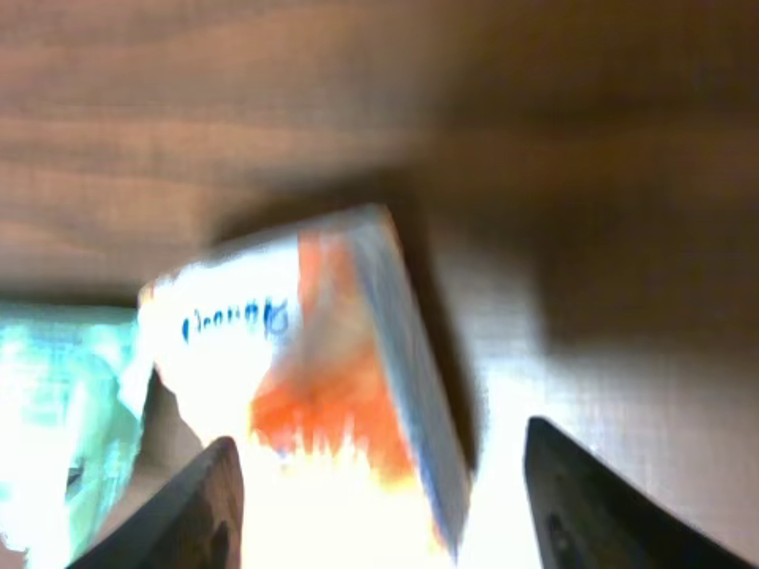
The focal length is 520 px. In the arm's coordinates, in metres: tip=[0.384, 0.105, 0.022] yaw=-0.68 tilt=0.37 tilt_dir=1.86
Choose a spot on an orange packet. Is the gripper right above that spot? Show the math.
Orange packet: pixel (283, 331)
Spot straight below the gripper: (370, 464)
Gap right in the picture: about -0.017 m
Gap up in the picture: about 0.025 m
Picture right, in the arm's axes = (cos(yaw), sin(yaw)) = (cos(-0.68), sin(-0.68)) = (0.778, -0.629)
Picture up, in the arm's axes = (-sin(yaw), cos(yaw)) = (0.629, 0.778)
Move = gap right * picture right + gap up * picture up = -0.017 * (0.778, -0.629) + 0.025 * (0.629, 0.778) = (0.002, 0.030) m
New position = tip + move = (0.384, 0.105) + (0.002, 0.030) = (0.386, 0.135) m
Length of the move = sqrt(0.002^2 + 0.030^2) = 0.030 m
Lined up (within 0.02 m)? 0.030 >= 0.02, so no
